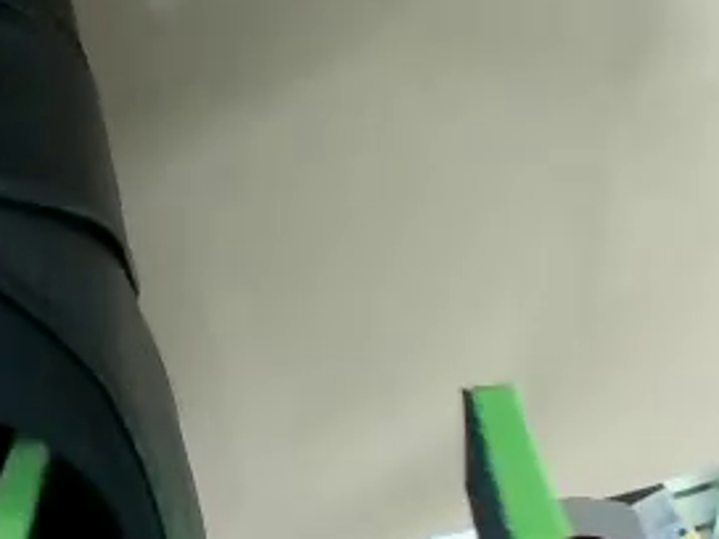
**Question:** The desk seen at (543, 56) — depth? Give it in centimetres. Just the number.
**Answer:** 18.8

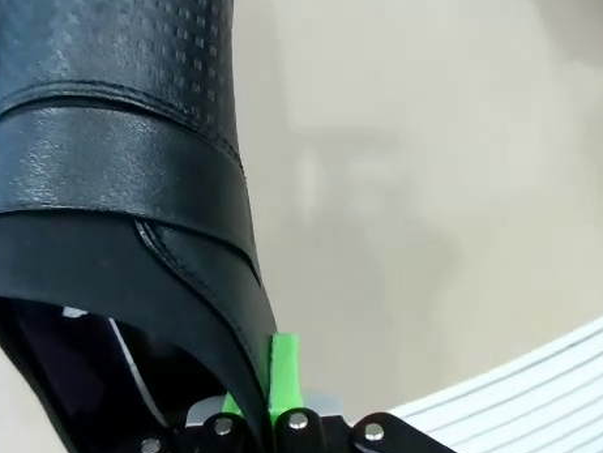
**Question:** The hanging shoe seen at (110, 149) — depth? Give it in centimetres. Just the number.
**Answer:** 8.6

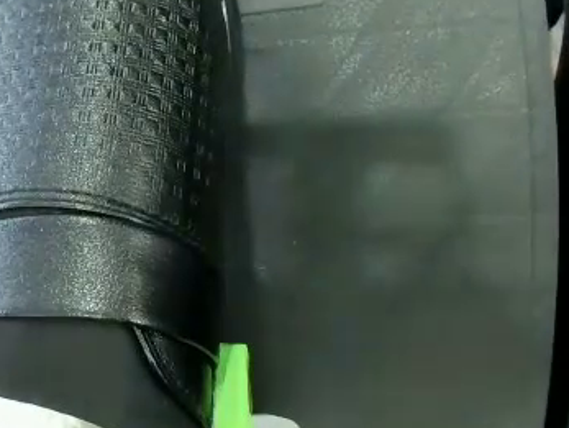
**Question:** The spot at (361, 148) — depth? Give it in centimetres. Just the number.
**Answer:** 20.3

